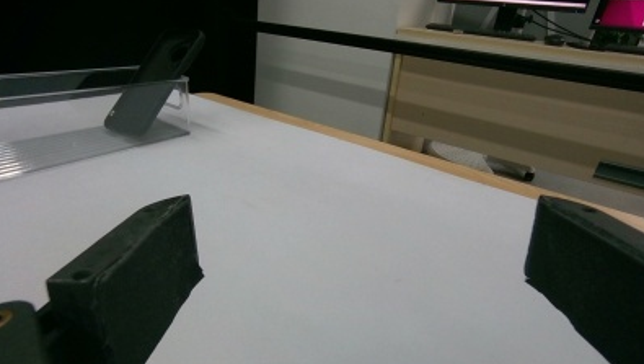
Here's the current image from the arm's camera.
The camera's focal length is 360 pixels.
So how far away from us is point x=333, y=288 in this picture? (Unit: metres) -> 0.239 meters.
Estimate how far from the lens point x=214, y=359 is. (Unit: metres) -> 0.183 meters.
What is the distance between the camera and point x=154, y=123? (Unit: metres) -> 0.437 meters.
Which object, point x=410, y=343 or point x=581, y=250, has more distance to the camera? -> Point x=410, y=343.
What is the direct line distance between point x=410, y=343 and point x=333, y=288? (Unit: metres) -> 0.061 meters.
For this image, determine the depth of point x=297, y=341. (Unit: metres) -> 0.197 meters.
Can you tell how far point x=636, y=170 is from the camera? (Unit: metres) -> 1.147 meters.
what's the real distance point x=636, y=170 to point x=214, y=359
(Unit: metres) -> 1.468 meters.
